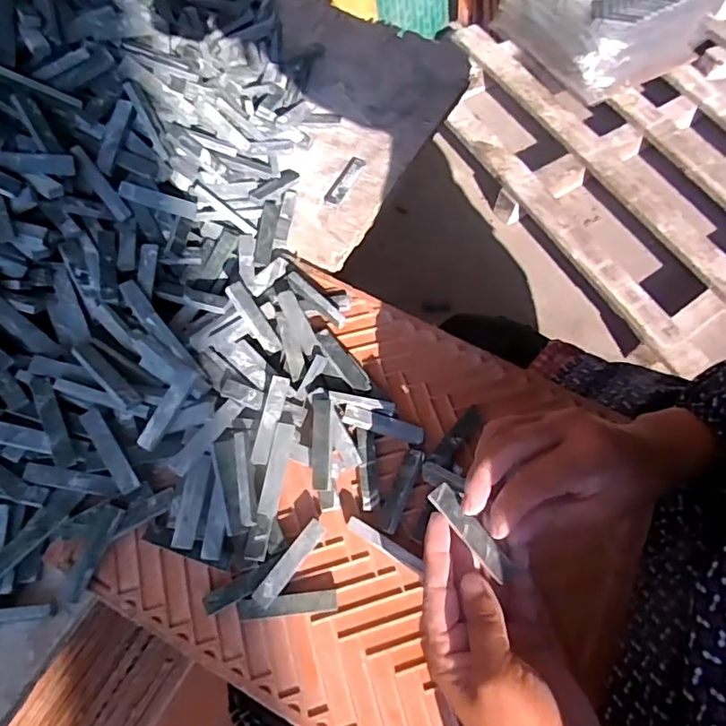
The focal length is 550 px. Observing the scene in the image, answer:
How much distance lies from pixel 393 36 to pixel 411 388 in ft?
1.46

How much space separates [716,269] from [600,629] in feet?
2.72

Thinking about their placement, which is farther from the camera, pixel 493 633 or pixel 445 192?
pixel 445 192

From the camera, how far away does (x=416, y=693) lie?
35.3 centimetres

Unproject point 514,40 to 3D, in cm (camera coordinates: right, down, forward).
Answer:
(35.9, -76.1, 130.4)

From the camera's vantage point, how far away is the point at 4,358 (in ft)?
1.21

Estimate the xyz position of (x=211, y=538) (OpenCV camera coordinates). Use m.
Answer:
(-0.102, 0.119, 0.374)

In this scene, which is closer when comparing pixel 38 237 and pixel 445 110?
pixel 38 237

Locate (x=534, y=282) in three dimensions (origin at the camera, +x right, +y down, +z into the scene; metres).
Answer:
(0.330, -0.154, 1.060)

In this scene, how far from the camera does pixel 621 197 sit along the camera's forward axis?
3.478 ft

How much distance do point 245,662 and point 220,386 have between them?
18.5 centimetres

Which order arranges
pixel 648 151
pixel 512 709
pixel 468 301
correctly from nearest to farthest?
1. pixel 512 709
2. pixel 468 301
3. pixel 648 151

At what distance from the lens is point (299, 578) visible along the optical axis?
376 millimetres

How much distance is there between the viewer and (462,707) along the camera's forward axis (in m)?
0.28

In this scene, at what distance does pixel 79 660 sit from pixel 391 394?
37.5 centimetres

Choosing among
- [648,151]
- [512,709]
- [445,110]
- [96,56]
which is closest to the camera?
[512,709]

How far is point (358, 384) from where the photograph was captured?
42.6cm

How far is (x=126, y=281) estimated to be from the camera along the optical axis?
0.42 metres

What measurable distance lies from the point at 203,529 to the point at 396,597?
0.14 meters

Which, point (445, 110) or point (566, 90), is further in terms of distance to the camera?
point (566, 90)

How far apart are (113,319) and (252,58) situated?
1.113 feet

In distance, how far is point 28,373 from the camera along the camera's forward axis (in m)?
0.38

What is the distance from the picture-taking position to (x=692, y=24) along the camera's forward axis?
1.17 m
